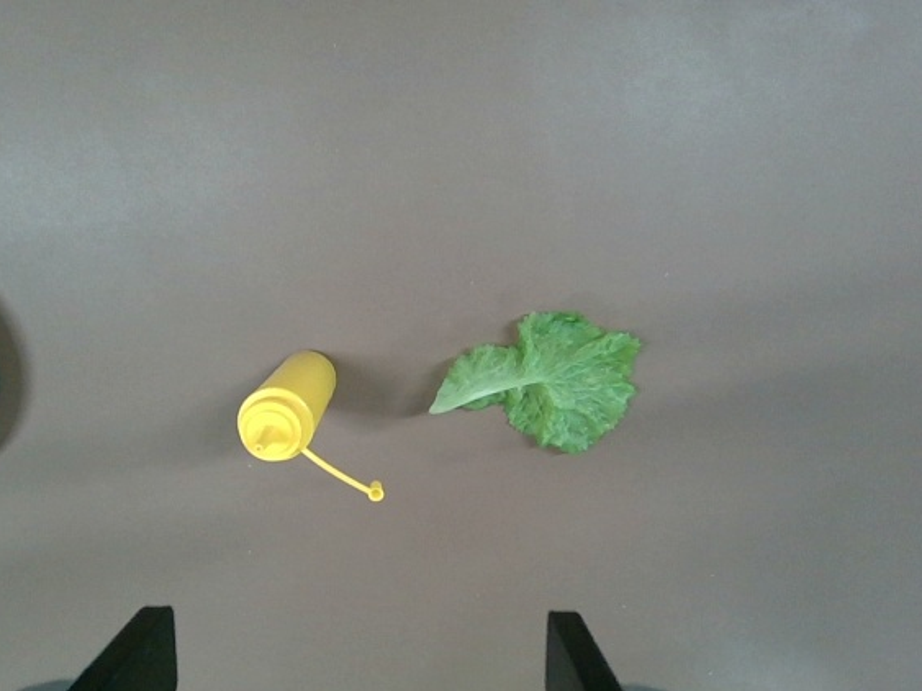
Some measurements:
The gripper-frame move from the fingertips to the bottle at pixel (287, 410) is 6 cm left, 3 cm up and 22 cm forward.
